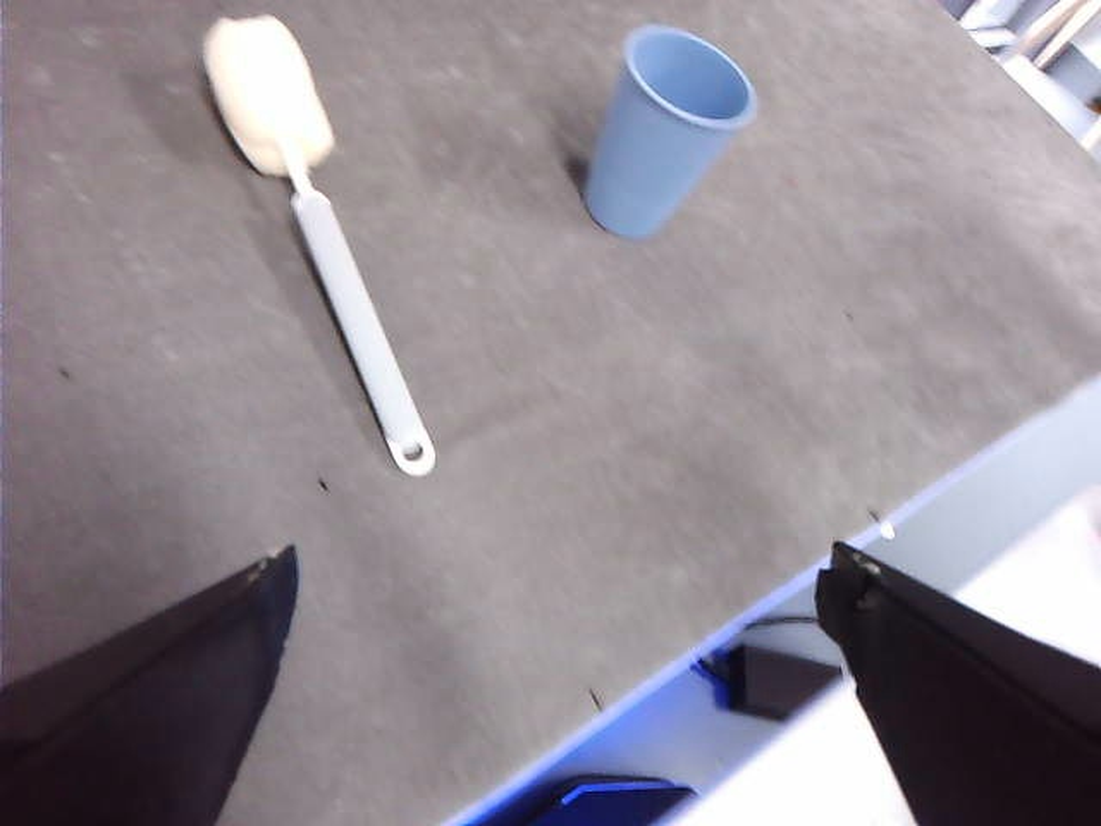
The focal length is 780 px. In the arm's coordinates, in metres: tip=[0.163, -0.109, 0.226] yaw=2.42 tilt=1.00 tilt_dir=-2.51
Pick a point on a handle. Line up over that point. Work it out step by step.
Handle: pixel (403, 429)
Where the gripper would land: (390, 791)
Error right in the image ≈ -0.015 m
Error up in the image ≈ 0.159 m
Image right, in the arm's axes = (cos(yaw), sin(yaw)) = (cos(2.42), sin(2.42)) = (-0.751, 0.661)
Image up, in the arm's axes = (-sin(yaw), cos(yaw)) = (-0.661, -0.751)
Move = error right × image right + error up × image up = -0.015 × (-0.751, 0.661) + 0.159 × (-0.661, -0.751) = (-0.094, -0.129) m
New position = tip + move = (0.163, -0.109) + (-0.094, -0.129) = (0.069, -0.238) m
Length of the move = √((-0.094)² + (-0.129)²) = 0.160 m
Lined up already (within 0.02 m)? 0.160 ≥ 0.02, so no
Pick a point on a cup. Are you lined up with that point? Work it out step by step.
Cup: pixel (697, 81)
Where the gripper would land: (390, 791)
Error right in the image ≈ 0.132 m
Error up in the image ≈ 0.395 m
Image right, in the arm's axes = (cos(yaw), sin(yaw)) = (cos(2.42), sin(2.42)) = (-0.751, 0.661)
Image up, in the arm's axes = (-sin(yaw), cos(yaw)) = (-0.661, -0.751)
Move = error right × image right + error up × image up = 0.132 × (-0.751, 0.661) + 0.395 × (-0.661, -0.751) = (-0.360, -0.209) m
New position = tip + move = (0.163, -0.109) + (-0.360, -0.209) = (-0.197, -0.318) m
Length of the move = √((-0.360)² + (-0.209)²) = 0.416 m
Lined up (within 0.02 m)? 0.416 ≥ 0.02, so no
